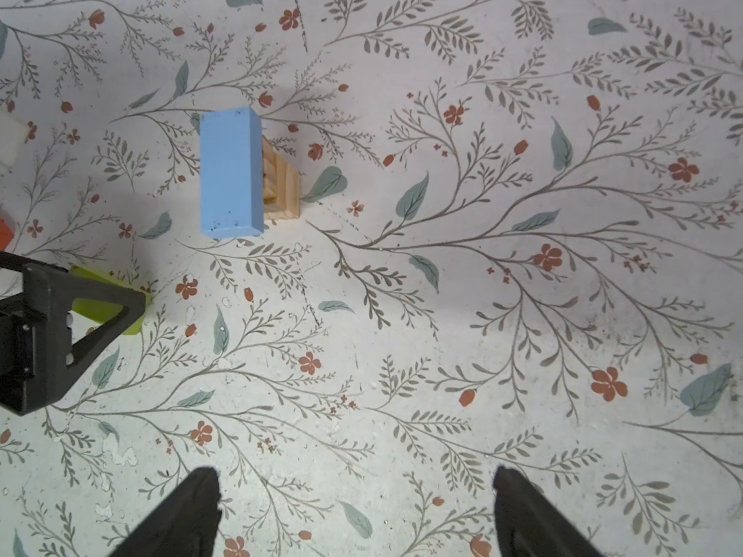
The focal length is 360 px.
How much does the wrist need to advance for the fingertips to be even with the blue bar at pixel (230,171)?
0.127 m
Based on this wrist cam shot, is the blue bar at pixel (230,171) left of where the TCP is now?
Yes
